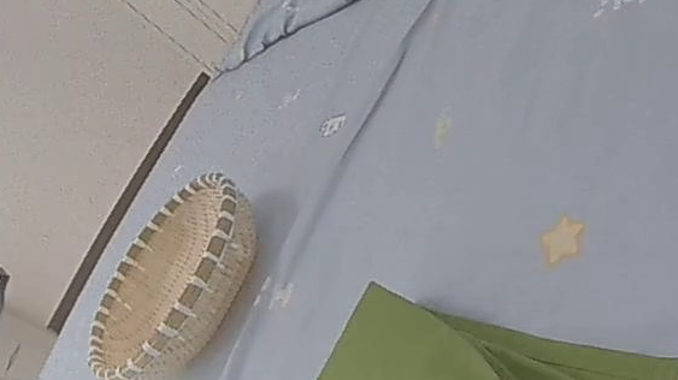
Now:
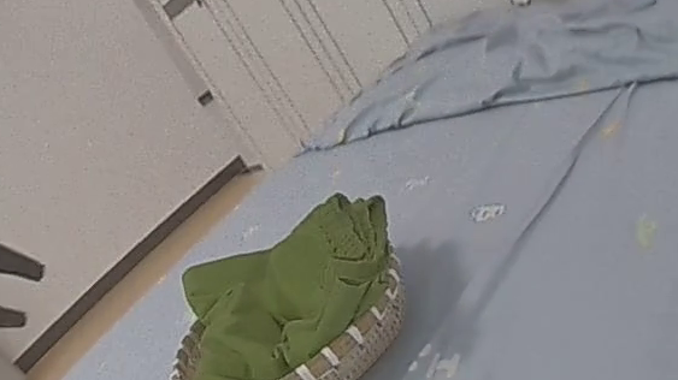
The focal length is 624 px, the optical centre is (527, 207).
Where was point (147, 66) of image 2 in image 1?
[88, 19]
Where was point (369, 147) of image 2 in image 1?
[263, 62]
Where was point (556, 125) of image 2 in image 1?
[399, 15]
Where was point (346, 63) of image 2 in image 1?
out of view
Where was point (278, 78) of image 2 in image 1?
out of view
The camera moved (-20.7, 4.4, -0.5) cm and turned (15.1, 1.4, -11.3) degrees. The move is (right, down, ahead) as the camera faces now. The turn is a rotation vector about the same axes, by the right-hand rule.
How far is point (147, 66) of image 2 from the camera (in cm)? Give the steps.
Match in image 1: (88, 19)
Lens distortion: too large to triangulate
Estimated depth ≈ 323.8 cm
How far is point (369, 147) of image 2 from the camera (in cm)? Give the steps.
Match in image 1: (263, 62)
Lens distortion: too large to triangulate
Estimated depth ≈ 122.5 cm
